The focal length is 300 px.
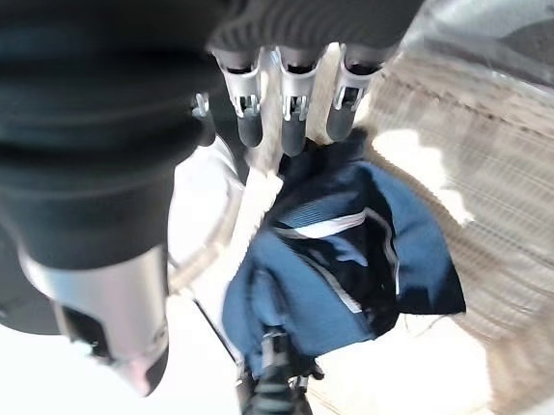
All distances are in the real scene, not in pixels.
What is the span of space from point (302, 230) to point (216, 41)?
0.672ft

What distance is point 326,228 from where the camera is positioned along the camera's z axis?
0.866ft

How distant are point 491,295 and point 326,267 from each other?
0.532 feet

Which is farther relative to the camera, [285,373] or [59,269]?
[285,373]

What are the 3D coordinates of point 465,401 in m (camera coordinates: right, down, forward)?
(0.207, 0.213, 0.342)

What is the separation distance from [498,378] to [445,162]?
0.736 feet

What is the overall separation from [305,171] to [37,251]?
0.25m

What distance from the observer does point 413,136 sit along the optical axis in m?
0.28

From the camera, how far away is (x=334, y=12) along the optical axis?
2.87 inches

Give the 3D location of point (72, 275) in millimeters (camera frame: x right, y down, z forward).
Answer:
(-46, 15, 65)

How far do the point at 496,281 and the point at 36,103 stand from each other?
1.136 feet

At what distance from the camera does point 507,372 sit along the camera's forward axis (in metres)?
0.30

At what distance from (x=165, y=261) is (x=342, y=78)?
4.15 inches

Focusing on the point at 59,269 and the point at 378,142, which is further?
the point at 378,142

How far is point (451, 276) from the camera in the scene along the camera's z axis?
0.26 meters

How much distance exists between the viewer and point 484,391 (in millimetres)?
325

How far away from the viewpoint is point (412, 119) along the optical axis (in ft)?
0.90

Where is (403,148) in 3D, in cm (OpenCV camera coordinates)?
(11.3, -5.3, 28.7)

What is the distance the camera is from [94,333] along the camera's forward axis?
7.3cm

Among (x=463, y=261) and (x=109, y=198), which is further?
(x=463, y=261)

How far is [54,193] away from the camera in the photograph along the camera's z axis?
5.3 cm
